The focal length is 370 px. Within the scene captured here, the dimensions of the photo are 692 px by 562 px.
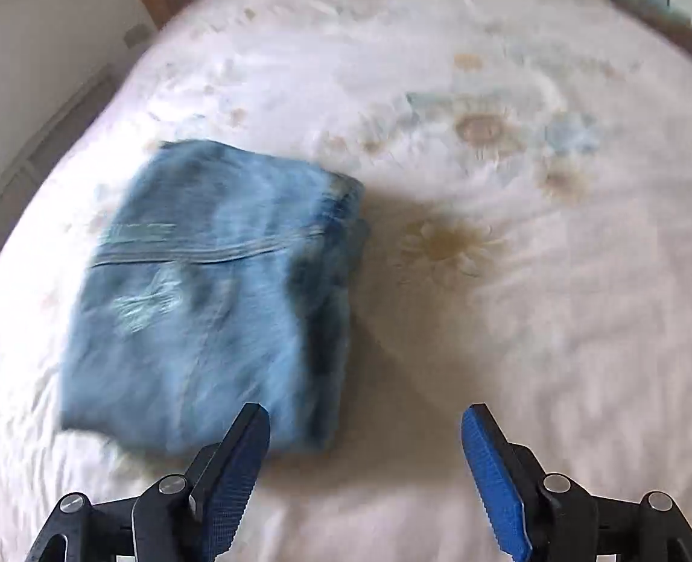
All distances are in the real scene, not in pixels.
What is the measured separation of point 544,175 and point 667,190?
0.122 metres

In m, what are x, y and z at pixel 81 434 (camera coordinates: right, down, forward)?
(-0.258, 0.138, 0.267)

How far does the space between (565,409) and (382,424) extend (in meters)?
0.108

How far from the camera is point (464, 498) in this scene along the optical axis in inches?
6.59

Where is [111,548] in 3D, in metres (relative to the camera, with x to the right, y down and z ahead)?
(-0.057, 0.060, 0.057)

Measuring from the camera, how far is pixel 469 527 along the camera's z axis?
0.515 feet

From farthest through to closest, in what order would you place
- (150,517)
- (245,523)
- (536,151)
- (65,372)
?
1. (536,151)
2. (65,372)
3. (245,523)
4. (150,517)

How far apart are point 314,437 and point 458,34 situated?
634 millimetres

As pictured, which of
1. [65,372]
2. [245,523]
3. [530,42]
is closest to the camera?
[245,523]

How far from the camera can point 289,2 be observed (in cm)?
82.2

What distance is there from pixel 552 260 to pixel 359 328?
144 mm

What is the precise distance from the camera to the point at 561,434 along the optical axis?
16.8 centimetres

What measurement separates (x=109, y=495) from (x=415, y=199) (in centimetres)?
36.2

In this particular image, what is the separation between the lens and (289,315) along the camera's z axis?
21.3cm

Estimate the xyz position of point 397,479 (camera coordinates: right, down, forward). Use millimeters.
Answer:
(28, 110, 185)

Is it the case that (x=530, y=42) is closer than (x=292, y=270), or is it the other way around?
(x=292, y=270)

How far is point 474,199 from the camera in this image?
0.284 metres

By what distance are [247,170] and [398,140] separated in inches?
6.00

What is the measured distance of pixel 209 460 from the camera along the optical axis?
3.32 inches

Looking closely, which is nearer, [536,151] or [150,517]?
[150,517]

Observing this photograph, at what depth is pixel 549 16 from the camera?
0.518m

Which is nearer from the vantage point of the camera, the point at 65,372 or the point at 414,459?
the point at 414,459

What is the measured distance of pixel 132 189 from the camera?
32.2 cm
